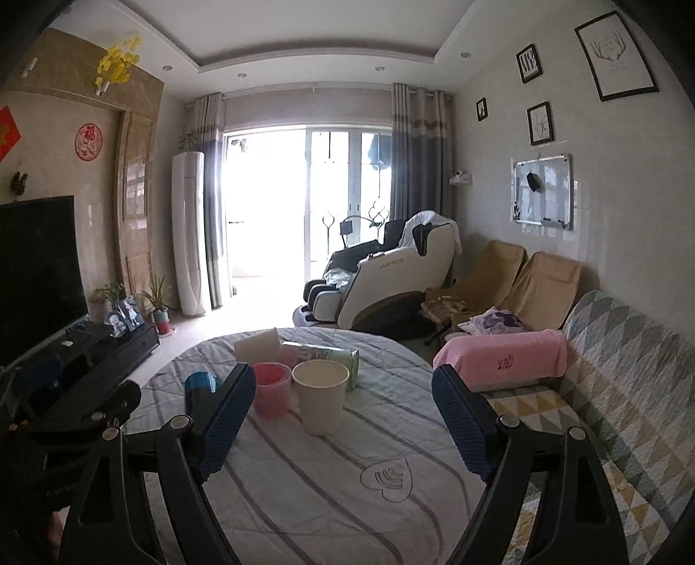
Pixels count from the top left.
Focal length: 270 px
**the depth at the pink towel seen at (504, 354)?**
0.85 m

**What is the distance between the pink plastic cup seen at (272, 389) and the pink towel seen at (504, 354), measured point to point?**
0.87 m

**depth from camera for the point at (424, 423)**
0.34 m

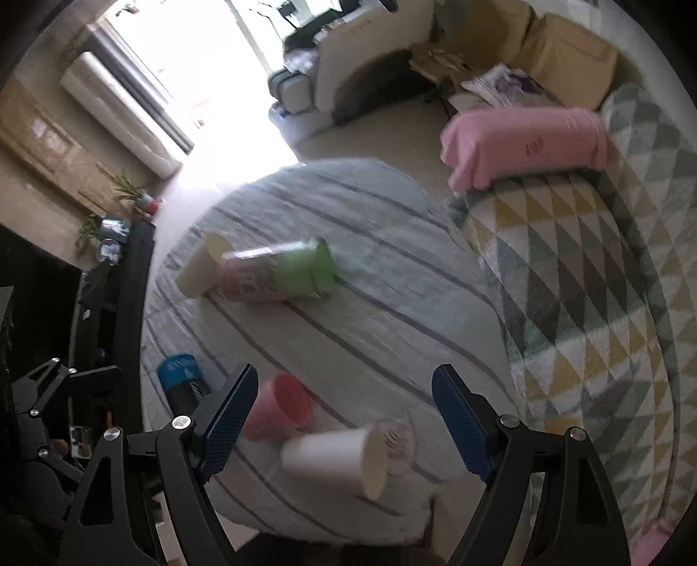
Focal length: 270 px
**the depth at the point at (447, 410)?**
0.10 m

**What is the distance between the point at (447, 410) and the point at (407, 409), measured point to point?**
0.17 m

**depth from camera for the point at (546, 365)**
0.50 m

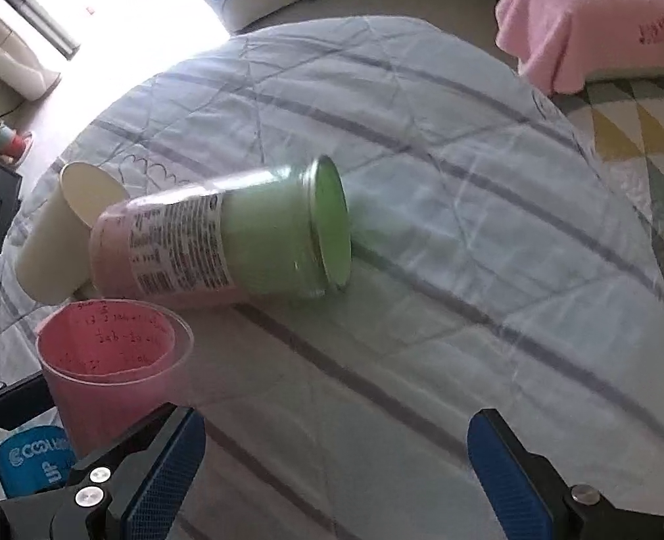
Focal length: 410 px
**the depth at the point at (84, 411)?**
0.13 m

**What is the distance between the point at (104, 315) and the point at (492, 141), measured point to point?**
0.22 m

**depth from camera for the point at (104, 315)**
0.16 m

